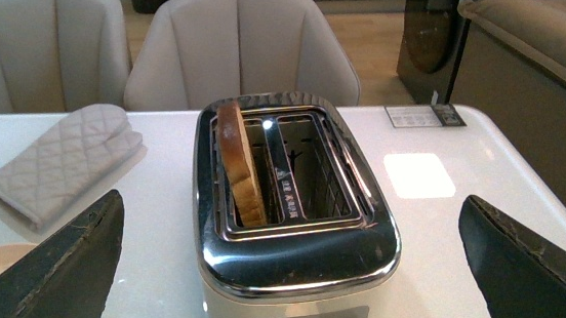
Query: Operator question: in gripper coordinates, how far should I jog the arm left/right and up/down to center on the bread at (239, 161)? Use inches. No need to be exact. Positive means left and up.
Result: [1, -5]
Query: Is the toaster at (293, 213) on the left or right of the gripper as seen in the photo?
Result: right
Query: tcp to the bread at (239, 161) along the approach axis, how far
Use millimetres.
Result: 182
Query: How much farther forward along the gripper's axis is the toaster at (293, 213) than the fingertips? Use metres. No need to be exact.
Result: 0.16
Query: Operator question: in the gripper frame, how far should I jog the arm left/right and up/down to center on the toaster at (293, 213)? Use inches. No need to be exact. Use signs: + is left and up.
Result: [-1, -6]
